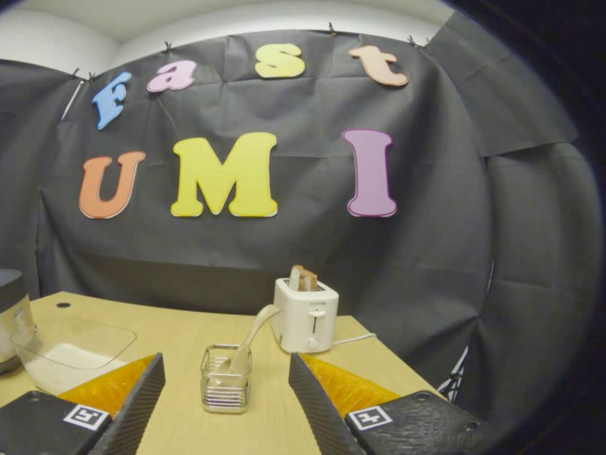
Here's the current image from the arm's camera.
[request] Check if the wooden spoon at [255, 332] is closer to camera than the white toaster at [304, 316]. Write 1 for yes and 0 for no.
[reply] 1
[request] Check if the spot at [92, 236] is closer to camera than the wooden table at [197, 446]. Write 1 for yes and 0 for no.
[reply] 0
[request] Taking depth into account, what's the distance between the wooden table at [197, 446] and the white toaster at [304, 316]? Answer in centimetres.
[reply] Roughly 35cm.
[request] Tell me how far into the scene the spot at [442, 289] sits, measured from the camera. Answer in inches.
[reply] 28in, roughly.
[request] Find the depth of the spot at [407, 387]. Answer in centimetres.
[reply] I'd say 36cm.
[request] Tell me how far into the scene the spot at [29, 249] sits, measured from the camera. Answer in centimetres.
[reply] That's 63cm.
